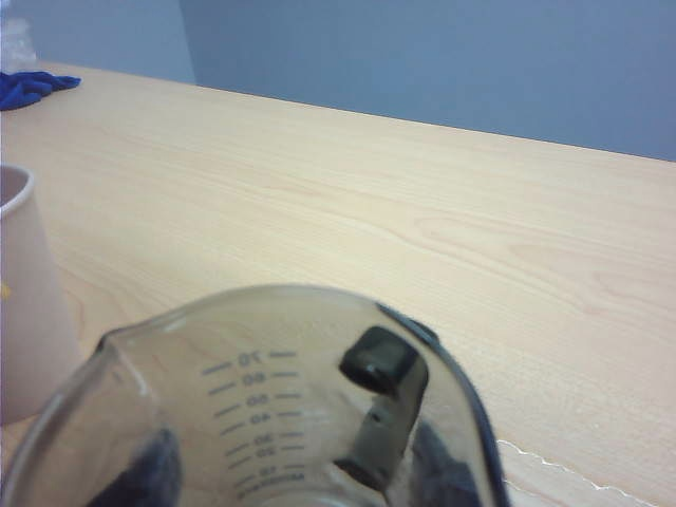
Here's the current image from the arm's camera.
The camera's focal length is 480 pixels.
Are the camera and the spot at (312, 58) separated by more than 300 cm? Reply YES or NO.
NO
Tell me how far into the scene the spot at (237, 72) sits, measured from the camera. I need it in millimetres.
2104
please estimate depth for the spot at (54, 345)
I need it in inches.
8.3
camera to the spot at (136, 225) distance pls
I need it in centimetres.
35.0
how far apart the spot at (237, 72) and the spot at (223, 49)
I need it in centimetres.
10.8
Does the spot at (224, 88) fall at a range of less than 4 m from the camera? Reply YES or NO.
YES
